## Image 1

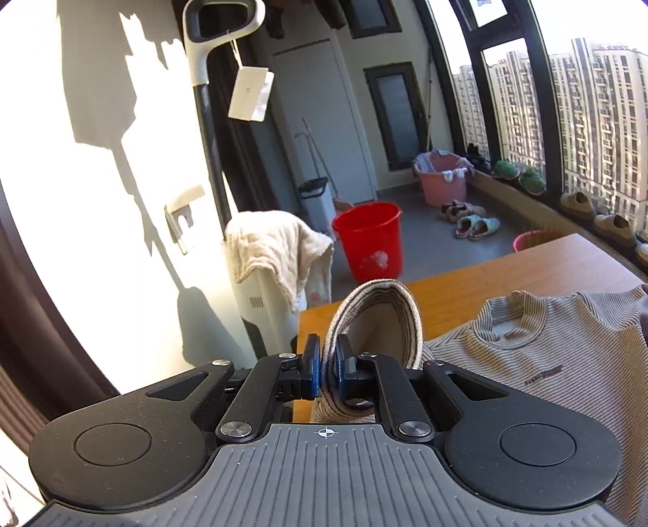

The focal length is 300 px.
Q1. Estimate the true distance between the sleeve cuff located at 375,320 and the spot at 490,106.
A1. About 2.11 m

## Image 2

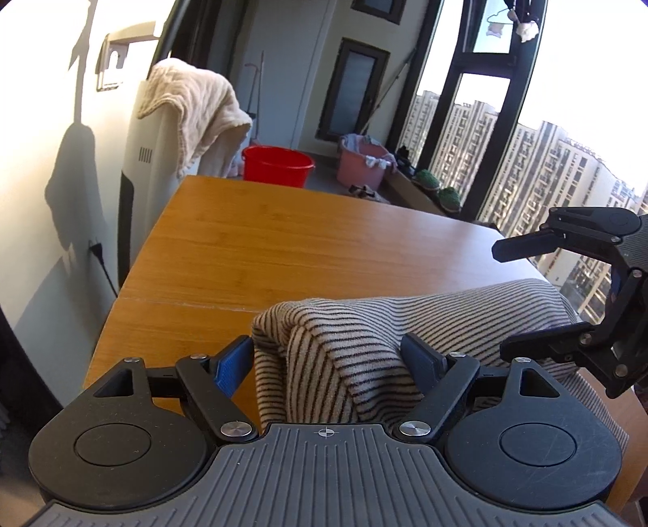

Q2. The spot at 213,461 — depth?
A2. About 0.05 m

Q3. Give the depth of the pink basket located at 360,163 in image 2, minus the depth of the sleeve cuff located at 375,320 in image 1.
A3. 1.86 m

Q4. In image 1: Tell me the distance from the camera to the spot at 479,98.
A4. About 1.66 m

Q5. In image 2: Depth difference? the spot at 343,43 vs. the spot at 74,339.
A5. About 1.57 m

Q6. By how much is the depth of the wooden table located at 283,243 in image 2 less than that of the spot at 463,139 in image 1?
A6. 1.97 m

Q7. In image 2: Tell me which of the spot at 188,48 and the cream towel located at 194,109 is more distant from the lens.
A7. The spot at 188,48

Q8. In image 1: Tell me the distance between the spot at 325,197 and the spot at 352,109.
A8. About 0.86 m

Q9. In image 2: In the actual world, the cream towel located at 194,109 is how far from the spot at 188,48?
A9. About 1.32 m

